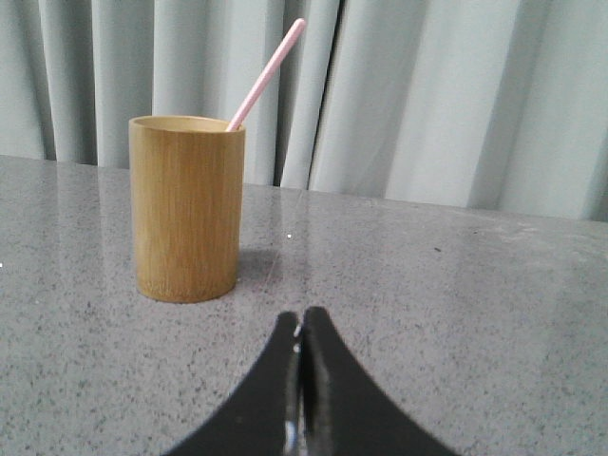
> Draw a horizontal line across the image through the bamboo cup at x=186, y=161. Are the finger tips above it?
no
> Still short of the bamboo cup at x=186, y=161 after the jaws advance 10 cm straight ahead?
yes
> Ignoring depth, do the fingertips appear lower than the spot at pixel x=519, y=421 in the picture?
no
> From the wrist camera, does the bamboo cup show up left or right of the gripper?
left
